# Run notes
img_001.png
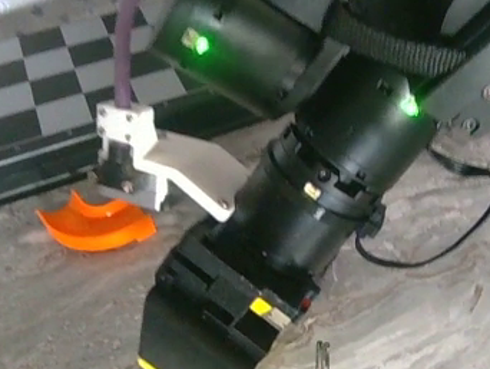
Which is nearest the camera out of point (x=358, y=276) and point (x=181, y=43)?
The nearer one is point (x=181, y=43).
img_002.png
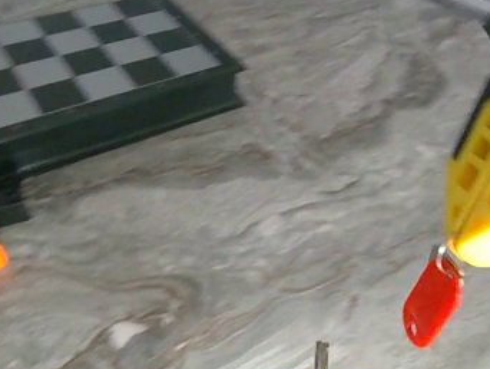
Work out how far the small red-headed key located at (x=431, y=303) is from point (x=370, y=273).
7.5 inches
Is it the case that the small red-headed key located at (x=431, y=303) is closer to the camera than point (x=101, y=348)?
Yes.
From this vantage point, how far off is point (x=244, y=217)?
Roughly 17.3 inches from the viewpoint.
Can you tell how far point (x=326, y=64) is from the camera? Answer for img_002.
23.9 inches or so.
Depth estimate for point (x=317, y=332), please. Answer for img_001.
I'd say 14.3 inches.
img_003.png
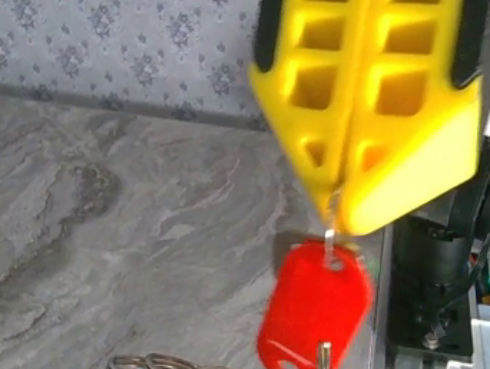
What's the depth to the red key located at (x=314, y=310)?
It's 4.6 inches away.
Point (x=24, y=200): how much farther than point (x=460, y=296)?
It's 5.8 inches deeper.
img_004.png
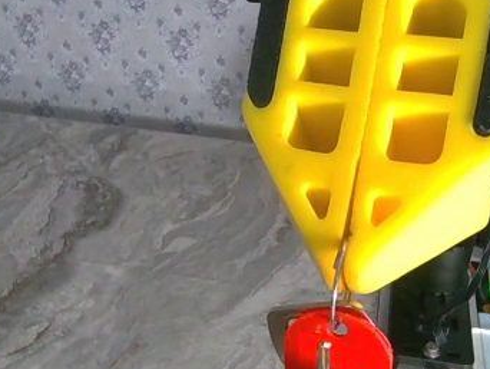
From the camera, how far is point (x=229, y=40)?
Roughly 30.8 inches from the viewpoint.
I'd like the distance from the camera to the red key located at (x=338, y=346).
3.8 inches or so.
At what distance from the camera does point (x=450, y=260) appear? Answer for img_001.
It's roughly 15.4 inches from the lens.
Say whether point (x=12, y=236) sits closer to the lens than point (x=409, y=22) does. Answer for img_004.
No.
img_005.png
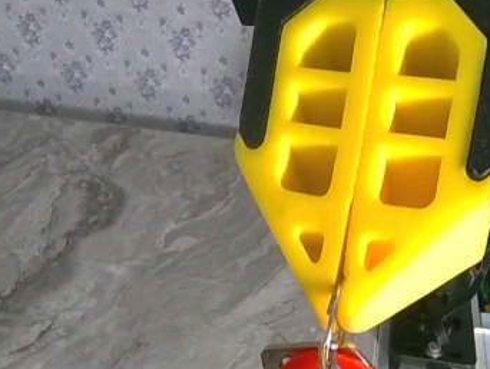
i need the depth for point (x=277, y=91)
About 4.3 inches.
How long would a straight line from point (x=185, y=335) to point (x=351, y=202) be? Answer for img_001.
Looks like 3.8 inches.
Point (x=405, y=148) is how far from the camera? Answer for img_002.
19.8 inches.
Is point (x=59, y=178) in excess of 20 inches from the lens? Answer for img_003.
Yes.
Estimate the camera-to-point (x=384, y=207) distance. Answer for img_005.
Looks like 3.9 inches.
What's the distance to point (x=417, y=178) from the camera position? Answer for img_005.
Looks like 4.0 inches.
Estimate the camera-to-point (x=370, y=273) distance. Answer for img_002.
About 15.7 inches.
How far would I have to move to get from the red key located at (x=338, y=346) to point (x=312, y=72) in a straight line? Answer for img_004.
About 2.1 inches.
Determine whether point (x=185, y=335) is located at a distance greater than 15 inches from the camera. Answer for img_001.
No.
